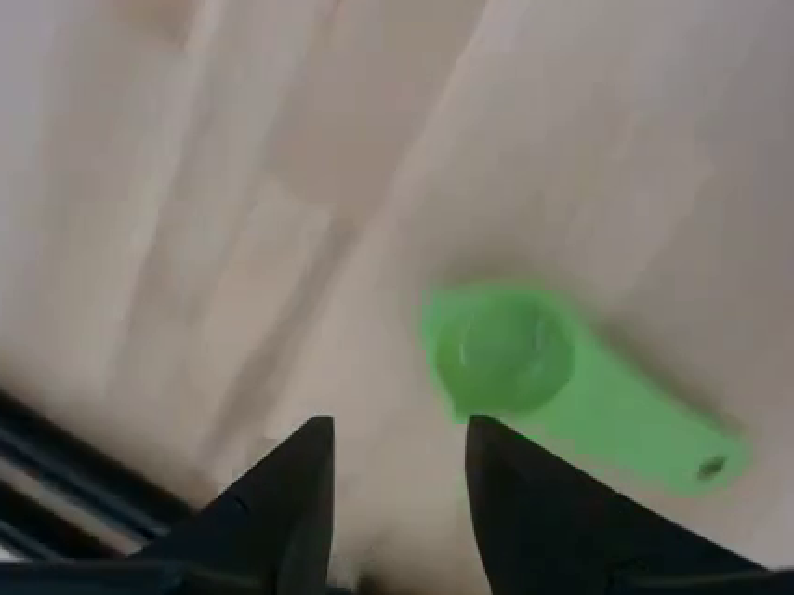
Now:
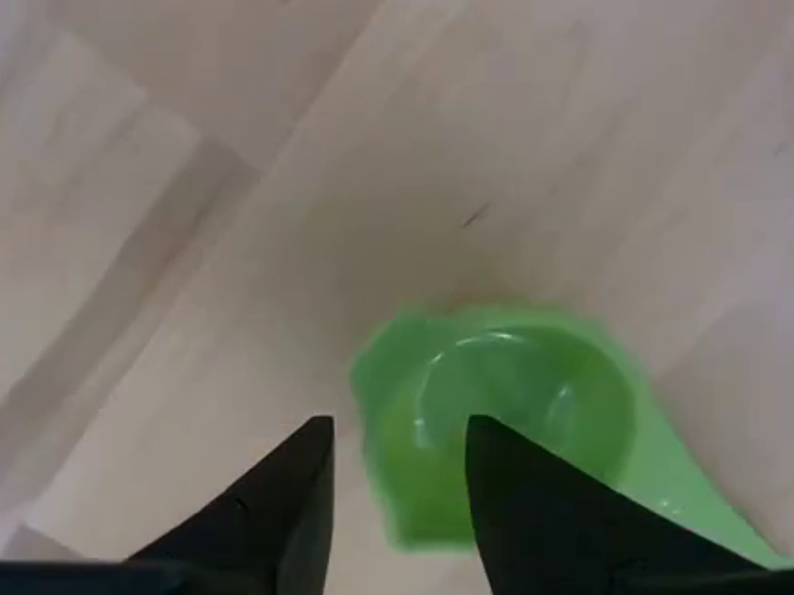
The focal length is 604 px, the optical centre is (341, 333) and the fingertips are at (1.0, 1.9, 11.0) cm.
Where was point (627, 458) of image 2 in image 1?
[567, 386]
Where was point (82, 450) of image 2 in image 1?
[289, 390]
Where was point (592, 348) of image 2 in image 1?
[551, 310]
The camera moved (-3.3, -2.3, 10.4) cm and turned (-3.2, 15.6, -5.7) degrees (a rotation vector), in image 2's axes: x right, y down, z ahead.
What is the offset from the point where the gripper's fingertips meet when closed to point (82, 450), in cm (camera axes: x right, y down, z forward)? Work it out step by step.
In image 1: (289, 390)
Lens distortion: small
Corrected for the turn = (289, 390) rotated by (3.2, -15.6, 5.7) degrees = (111, 344)
Parallax in y = 344 - 450 = -106 px
Pixels from centre = 344 - 333 = 11 px
Depth = (focal length × move down - pixels from centre × move ahead) / parallax = (604 × (-2.3) - 11 × 10.4) / (-106) = (-1389.2 - 114.4) / (-106) = -1503.6 / (-106) = 14.2 cm
Right of the camera = (x - centre x) × depth / focal length = (82 - 341) × 14.2 / 604 = -6.1 cm
Down from the camera = (y - centre y) × depth / focal length = (450 - 333) × 14.2 / 604 = 2.8 cm
Offset = (right, down, depth) - fingertips = (-6.1, 2.8, 14.2) - (1.0, 1.9, 11.0) = (-7.1, 0.9, 3.2) cm
Between the fingers? no
